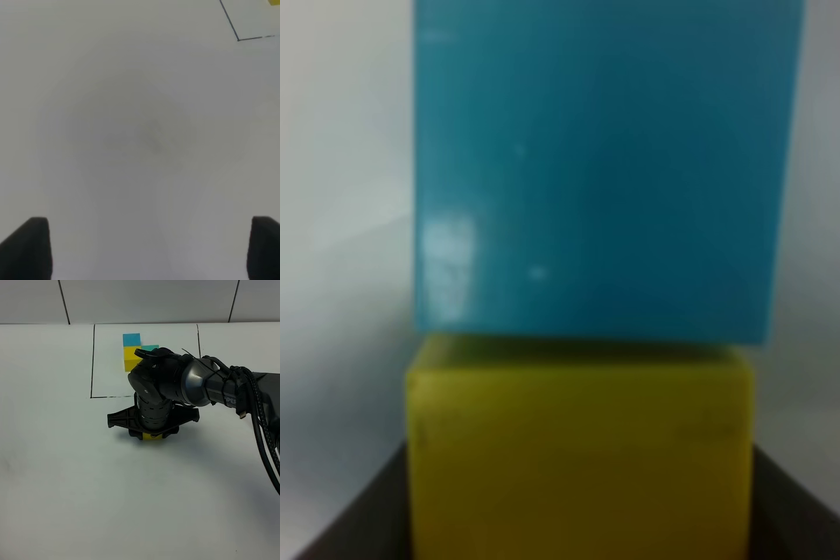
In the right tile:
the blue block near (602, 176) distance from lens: 0.077 m
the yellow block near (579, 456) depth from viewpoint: 0.084 m
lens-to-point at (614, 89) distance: 0.076 m
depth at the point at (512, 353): 0.087 m
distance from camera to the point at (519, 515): 0.085 m
